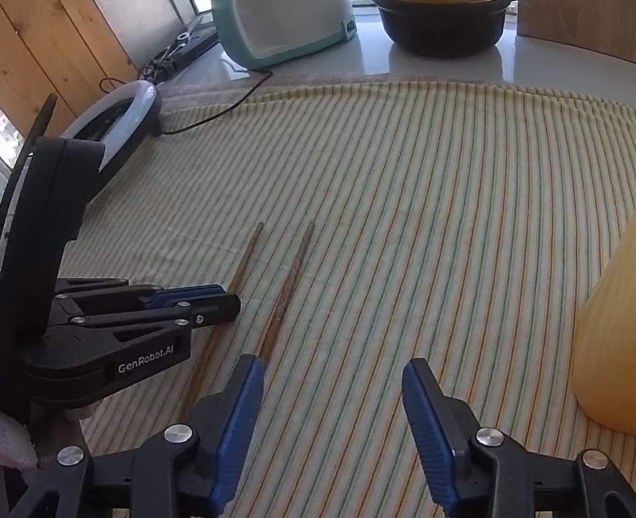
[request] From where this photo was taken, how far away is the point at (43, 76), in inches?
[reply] 16.0 inches.
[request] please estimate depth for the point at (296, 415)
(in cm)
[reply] 19.8 centimetres.
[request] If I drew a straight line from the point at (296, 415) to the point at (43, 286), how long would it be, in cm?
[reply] 14.7 centimetres.
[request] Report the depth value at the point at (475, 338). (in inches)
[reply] 7.7 inches.
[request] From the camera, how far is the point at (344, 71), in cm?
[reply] 39.0 centimetres.
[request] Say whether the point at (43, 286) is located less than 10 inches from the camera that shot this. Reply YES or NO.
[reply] YES.
